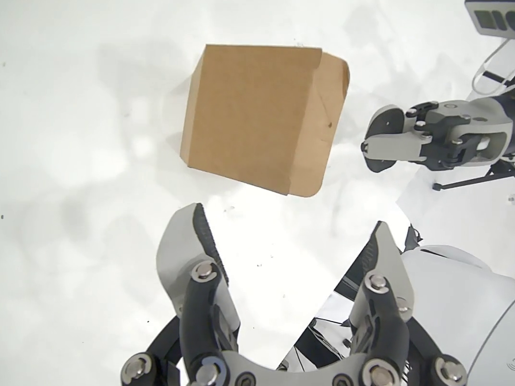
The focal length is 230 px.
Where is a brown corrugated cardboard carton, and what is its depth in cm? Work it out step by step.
Position in the image: (264, 110)
Edges: (242, 181), (279, 47)
Apparent size = √((279 - 242)² + (181 - 47)²) = 139 px
Real size ≈ 8.3 cm
Depth = focal length × real size / apparent size = 230 × 8.3 / 139 = 13.7 cm
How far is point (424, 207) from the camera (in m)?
1.617
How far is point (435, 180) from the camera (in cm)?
157.6
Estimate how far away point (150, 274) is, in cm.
25.0
